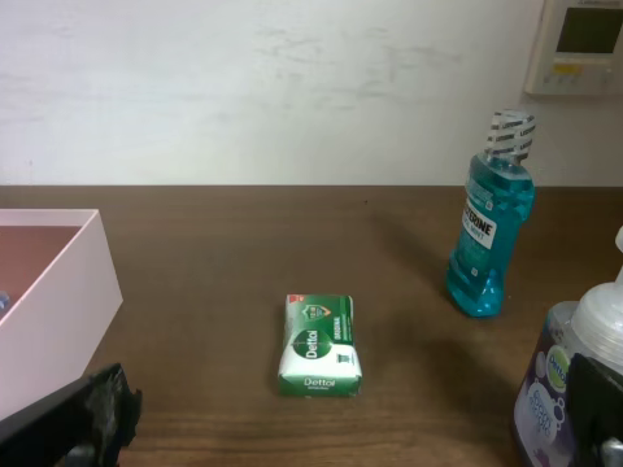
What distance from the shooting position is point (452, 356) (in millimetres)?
333

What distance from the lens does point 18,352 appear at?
0.227 m

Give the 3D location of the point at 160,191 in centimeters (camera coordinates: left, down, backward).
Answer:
(21.3, -6.0, -60.6)

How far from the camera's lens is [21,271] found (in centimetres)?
36.7

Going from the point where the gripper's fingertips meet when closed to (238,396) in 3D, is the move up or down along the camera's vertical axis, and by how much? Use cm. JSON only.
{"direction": "down", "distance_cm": 8.0}

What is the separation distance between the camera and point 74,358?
0.296m

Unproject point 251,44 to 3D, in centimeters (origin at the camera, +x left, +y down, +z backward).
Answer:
(7.6, -24.0, -53.6)

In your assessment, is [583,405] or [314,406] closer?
[583,405]

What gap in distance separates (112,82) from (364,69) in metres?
0.327

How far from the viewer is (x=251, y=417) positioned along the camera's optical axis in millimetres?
283

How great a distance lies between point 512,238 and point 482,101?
314 mm

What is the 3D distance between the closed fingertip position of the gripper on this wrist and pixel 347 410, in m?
0.214

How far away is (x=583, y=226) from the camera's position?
536 millimetres

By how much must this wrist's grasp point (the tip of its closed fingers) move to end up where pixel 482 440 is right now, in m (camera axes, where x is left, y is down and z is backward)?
(-0.107, 0.100, -0.173)

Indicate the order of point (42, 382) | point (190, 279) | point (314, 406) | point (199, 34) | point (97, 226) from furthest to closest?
point (199, 34) > point (190, 279) > point (97, 226) > point (314, 406) > point (42, 382)

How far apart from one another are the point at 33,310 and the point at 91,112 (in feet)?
1.338

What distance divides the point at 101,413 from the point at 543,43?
25.18 inches

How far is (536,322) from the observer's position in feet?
1.212

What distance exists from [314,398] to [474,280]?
0.575ft

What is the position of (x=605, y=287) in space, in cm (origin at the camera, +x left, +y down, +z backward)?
(-14.8, 2.7, -20.3)

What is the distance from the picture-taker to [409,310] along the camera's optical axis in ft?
1.253

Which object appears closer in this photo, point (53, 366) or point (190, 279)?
point (53, 366)

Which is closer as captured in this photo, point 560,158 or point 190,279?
point 190,279

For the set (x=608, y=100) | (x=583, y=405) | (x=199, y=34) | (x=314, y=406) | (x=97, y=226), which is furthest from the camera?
(x=608, y=100)

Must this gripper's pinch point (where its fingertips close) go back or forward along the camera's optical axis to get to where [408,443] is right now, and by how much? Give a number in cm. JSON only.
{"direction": "forward", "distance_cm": 17.2}

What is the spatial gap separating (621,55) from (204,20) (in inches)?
21.87

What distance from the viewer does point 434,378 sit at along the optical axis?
1.027ft
